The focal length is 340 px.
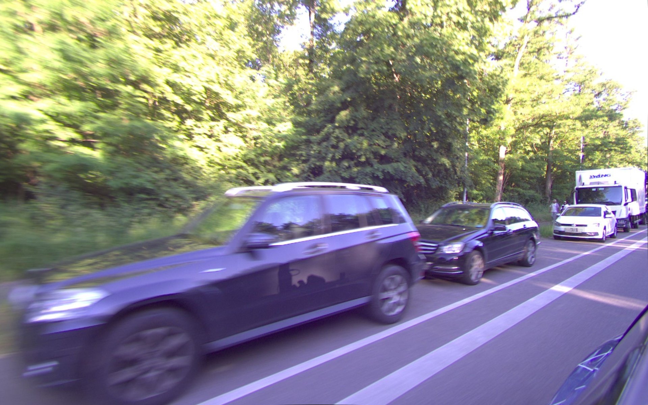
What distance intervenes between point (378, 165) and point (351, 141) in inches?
58.5

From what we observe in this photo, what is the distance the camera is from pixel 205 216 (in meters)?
4.03

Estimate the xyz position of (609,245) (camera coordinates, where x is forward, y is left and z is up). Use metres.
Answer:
(11.19, -9.67, -1.51)

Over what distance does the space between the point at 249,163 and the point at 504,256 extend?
12.4 m

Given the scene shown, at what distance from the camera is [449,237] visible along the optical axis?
6.03 metres

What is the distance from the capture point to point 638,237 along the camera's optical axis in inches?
546

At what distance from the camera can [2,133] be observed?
28.6 feet

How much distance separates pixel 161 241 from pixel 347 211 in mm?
2416

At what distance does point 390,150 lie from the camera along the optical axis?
45.5 ft

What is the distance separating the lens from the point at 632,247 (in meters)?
10.9

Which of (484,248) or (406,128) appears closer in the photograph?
(484,248)

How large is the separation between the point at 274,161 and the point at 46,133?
899cm

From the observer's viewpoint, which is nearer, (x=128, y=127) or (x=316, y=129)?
(x=128, y=127)

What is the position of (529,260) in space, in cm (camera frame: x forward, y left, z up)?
(772, -483, -138)

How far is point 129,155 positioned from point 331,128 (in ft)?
24.6

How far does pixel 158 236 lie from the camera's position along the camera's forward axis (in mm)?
3612

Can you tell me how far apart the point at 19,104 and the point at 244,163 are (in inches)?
329

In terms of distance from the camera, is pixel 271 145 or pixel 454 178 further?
pixel 454 178

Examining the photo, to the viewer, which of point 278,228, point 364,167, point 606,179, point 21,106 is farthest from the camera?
point 606,179

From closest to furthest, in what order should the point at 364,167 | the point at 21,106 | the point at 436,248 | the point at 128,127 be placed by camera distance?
the point at 436,248
the point at 21,106
the point at 128,127
the point at 364,167

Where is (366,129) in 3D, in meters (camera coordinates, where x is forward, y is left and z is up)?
(14.35, -2.00, 2.87)

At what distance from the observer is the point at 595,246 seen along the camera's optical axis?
1087cm

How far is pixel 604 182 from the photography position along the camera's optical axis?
58.5 feet
